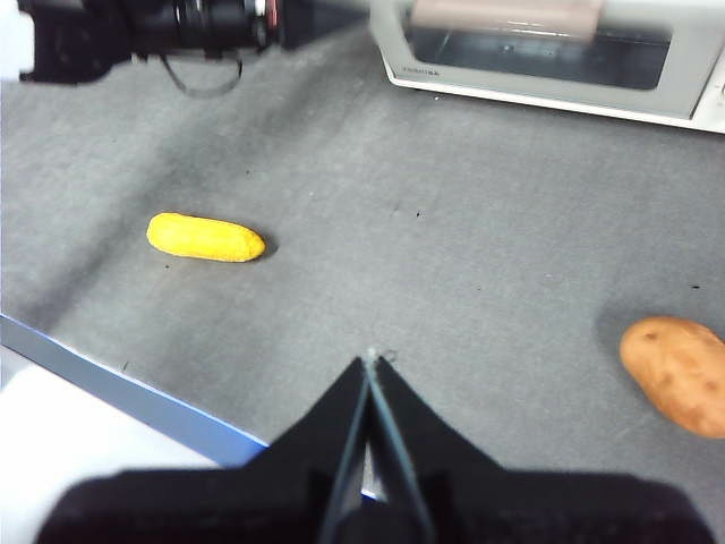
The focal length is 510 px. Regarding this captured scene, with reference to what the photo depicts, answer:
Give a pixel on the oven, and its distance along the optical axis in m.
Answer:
(555,50), 0.449 m

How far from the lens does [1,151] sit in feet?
2.357

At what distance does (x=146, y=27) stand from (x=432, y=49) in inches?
10.23

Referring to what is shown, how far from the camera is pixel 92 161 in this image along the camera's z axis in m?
0.665

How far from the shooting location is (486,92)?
0.522 meters

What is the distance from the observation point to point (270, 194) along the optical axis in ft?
1.875

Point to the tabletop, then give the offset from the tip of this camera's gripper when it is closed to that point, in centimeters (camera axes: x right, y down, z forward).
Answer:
(454, 228), offset (8.1, -6.7, 36.3)

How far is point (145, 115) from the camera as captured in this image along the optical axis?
0.681m

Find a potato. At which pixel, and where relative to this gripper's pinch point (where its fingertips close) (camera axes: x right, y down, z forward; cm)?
[681, 374], offset (20.9, 4.4, 21.2)

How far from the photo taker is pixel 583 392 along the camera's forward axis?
15.97 inches

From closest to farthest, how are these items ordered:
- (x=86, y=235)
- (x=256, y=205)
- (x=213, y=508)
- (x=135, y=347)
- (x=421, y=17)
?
1. (x=213, y=508)
2. (x=421, y=17)
3. (x=135, y=347)
4. (x=256, y=205)
5. (x=86, y=235)

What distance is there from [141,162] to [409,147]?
0.341 metres

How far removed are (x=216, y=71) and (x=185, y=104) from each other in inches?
2.47

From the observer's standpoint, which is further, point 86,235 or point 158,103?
point 158,103

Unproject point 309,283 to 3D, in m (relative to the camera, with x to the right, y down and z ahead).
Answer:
(-0.062, 0.014, 0.509)

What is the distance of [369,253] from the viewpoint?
50.8 cm

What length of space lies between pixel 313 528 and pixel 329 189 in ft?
1.673

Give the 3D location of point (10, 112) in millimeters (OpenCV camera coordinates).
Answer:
(-533, -233, 754)

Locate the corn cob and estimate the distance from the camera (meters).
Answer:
(206, 237), 0.515 meters

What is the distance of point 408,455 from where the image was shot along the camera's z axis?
84 millimetres

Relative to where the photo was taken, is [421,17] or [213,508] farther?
[421,17]
